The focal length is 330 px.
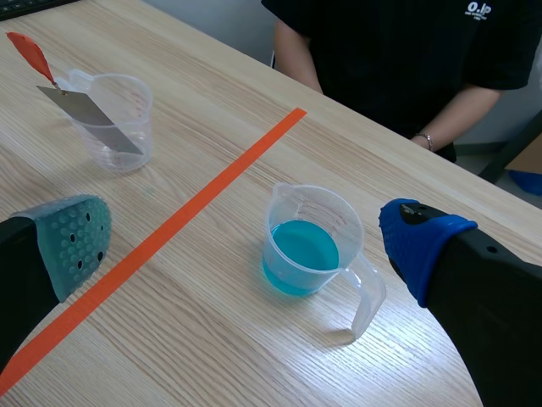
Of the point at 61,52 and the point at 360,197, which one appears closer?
the point at 360,197

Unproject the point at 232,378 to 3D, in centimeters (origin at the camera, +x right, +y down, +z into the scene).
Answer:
(-3.9, 15.8, 29.5)

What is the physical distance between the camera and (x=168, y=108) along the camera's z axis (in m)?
0.49

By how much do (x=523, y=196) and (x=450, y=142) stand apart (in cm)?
115.5

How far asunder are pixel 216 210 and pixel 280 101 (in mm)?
240

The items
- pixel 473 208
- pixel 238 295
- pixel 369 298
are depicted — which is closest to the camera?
pixel 369 298

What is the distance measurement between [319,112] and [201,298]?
35.1 cm

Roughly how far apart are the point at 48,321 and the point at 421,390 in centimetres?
35.4

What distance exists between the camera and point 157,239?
362mm

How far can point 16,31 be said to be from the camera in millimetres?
540

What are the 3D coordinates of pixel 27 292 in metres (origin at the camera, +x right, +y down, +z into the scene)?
(-0.060, 0.022, 0.079)

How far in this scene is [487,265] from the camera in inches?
2.80

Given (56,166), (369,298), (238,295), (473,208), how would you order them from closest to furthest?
(369,298)
(238,295)
(56,166)
(473,208)

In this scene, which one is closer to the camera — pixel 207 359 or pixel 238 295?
pixel 207 359

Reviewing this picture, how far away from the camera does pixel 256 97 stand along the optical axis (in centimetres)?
53.8

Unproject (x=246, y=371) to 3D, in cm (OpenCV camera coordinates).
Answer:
(-2.7, 15.5, 30.0)

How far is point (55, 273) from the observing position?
8.7 cm

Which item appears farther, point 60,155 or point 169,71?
point 169,71

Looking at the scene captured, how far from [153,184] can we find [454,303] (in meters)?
0.38

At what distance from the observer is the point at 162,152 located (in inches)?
17.23

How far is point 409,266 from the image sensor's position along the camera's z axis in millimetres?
99

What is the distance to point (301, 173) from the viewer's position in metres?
0.46

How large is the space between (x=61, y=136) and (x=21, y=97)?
0.334 ft
